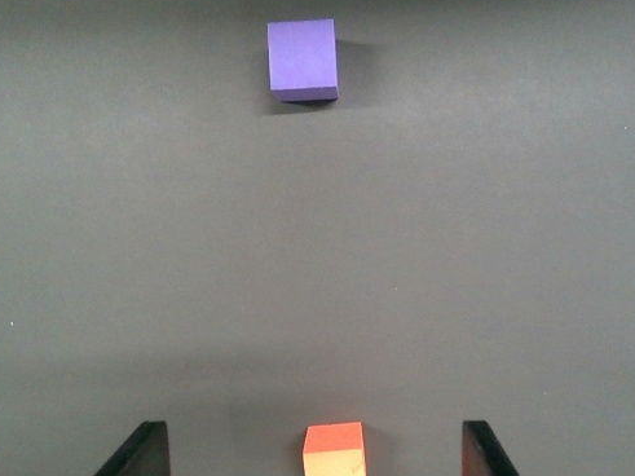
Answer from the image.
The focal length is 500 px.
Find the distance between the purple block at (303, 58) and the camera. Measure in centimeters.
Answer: 46.3 centimeters
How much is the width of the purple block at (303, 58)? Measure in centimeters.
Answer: 6.4 centimeters
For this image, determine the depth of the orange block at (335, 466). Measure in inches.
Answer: 20.0 inches
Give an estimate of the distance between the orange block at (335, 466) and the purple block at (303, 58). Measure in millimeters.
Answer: 401 millimeters
